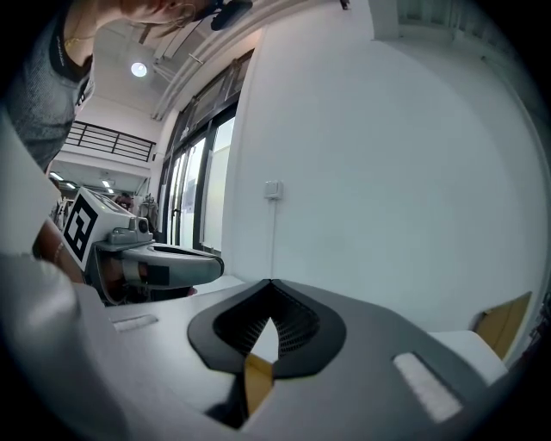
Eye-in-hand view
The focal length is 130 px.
Input: At what distance from the camera does the surface at (x=338, y=115) appear? [cm] Reply in plain English.
Output: Around 46.8 centimetres.
Input: Range to the surface at (x=332, y=120)? [cm] Reply in plain English.
Output: The camera is 48.3 centimetres from the surface at (x=332, y=120).
Input: Is the surface at (x=292, y=121) or the white wall at pixel (x=387, y=171) the nearer one? Reply in plain English.
Output: The white wall at pixel (x=387, y=171).
Input: How far off is the surface at (x=192, y=183) from whoever took this picture? [cm] Reply in plain English.
Output: Looks like 175.3 centimetres.
Input: Between the surface at (x=325, y=229) and the white wall at pixel (x=387, y=171), how far is it? [cm] Reply in plain English.
Output: Just about 32.7 centimetres.
